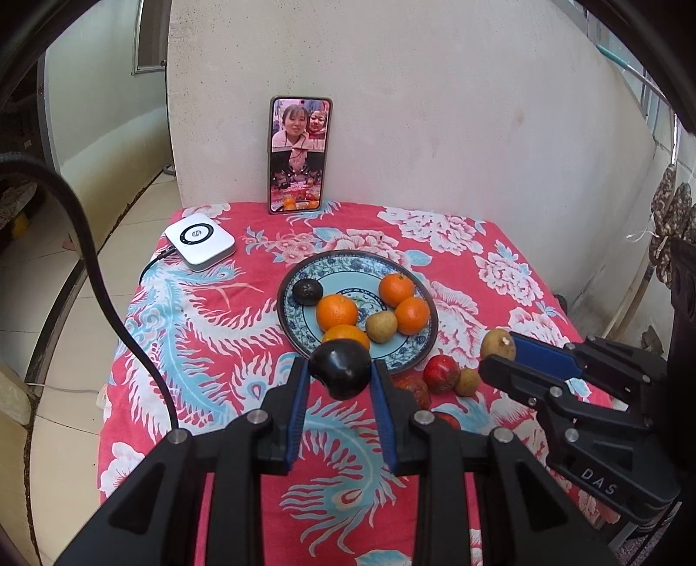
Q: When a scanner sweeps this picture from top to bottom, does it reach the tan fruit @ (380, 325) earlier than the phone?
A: No.
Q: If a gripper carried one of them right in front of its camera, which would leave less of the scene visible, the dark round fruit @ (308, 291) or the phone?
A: The phone.
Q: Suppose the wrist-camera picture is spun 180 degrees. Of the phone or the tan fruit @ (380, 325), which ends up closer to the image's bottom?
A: The phone.
